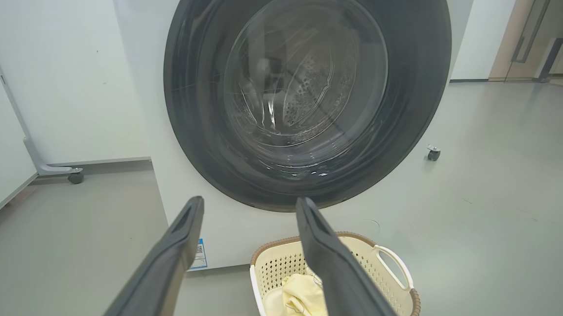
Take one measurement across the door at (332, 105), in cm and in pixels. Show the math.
Actual size: about 46.5 cm
Endpoints: (166, 105), (438, 105)
Size in pixels = 438 - 166 = 272 px
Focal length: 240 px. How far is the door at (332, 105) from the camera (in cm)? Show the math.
Depth = focal length * actual size / size in pixels = 240 * 46.5 / 272 = 41.0 cm
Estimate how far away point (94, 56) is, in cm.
87.8
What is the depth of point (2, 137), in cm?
85.1
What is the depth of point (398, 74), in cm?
41.1
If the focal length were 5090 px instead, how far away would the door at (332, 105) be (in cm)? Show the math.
Depth = focal length * actual size / size in pixels = 5090 * 46.5 / 272 = 870.2 cm
